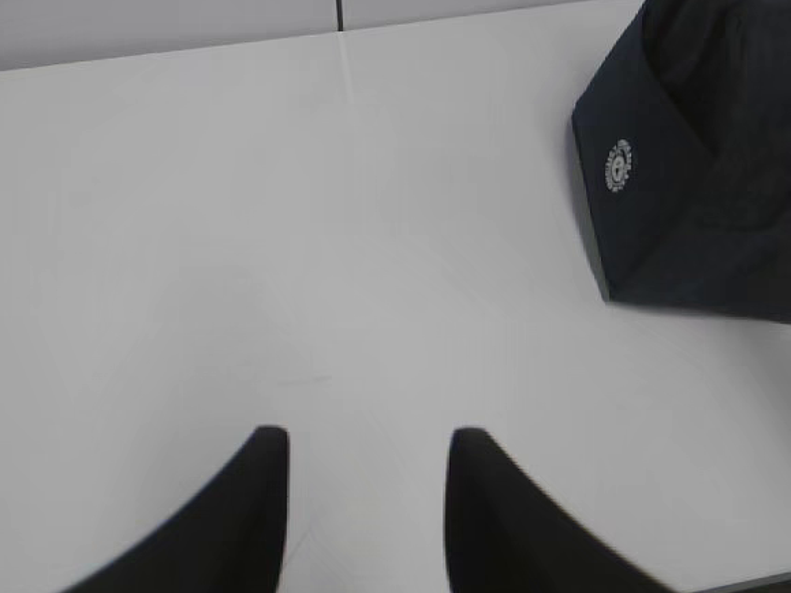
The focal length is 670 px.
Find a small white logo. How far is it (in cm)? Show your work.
Location: (619, 164)
Edge pixels: (618, 141), (618, 190)
Span in the image = 190 - 141 = 49 px
Real span ≈ 3.2 cm
Depth = focal length · real span / span in the image = 670 · 3.2 / 49 = 43.8 cm
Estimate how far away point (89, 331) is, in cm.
44.1
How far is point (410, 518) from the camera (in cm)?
34.8
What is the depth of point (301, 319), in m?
0.442
